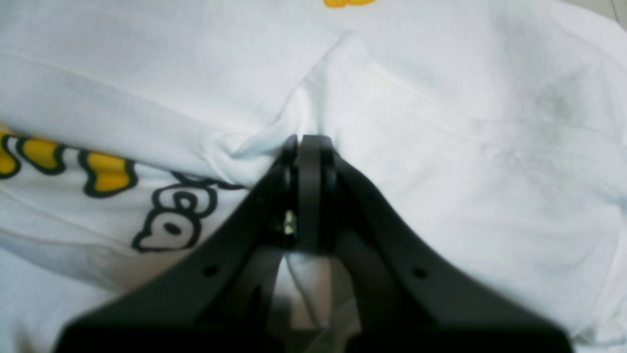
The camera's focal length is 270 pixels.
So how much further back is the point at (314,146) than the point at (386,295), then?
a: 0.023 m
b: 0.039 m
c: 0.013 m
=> b
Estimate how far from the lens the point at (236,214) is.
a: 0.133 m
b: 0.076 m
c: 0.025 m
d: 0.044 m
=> b
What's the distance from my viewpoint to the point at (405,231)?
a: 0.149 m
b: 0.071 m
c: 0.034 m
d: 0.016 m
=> b
